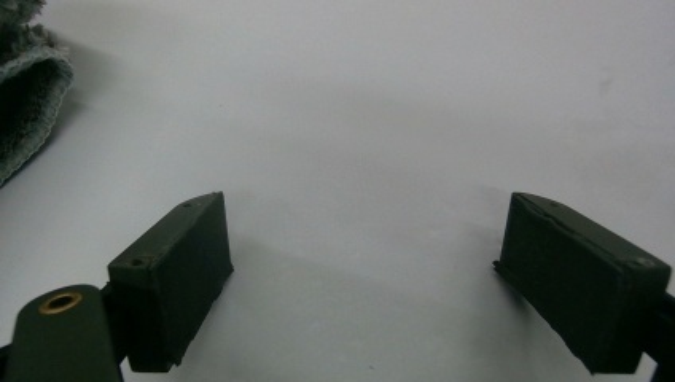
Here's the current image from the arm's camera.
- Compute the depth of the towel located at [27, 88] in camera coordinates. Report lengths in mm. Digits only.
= 134
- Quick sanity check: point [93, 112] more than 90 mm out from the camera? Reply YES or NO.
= YES
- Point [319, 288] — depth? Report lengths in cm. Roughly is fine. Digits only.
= 11
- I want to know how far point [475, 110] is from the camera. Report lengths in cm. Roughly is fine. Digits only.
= 14
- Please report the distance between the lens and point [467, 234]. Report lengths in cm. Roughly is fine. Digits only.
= 12
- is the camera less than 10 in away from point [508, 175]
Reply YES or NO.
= YES
